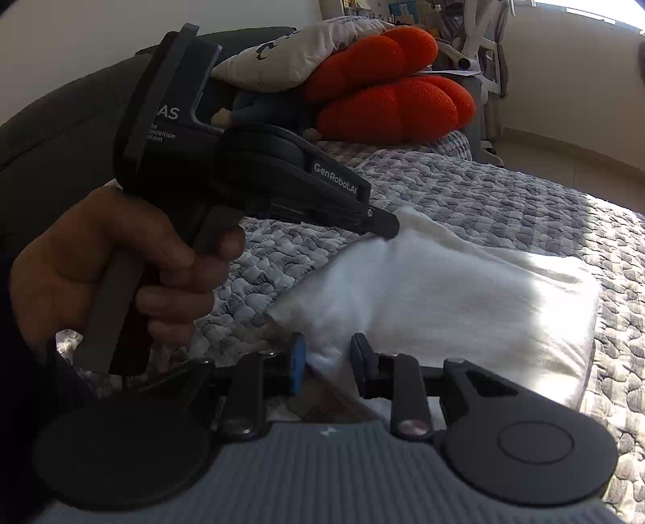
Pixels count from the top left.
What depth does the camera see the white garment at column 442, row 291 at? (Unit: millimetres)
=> Approximately 179mm
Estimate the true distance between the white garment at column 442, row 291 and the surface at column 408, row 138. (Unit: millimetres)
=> Approximately 444mm
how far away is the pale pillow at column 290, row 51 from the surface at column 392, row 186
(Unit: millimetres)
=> Approximately 429mm
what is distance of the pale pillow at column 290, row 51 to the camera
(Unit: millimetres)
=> Approximately 528mm
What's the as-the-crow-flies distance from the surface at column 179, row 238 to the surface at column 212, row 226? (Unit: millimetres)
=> Approximately 29mm
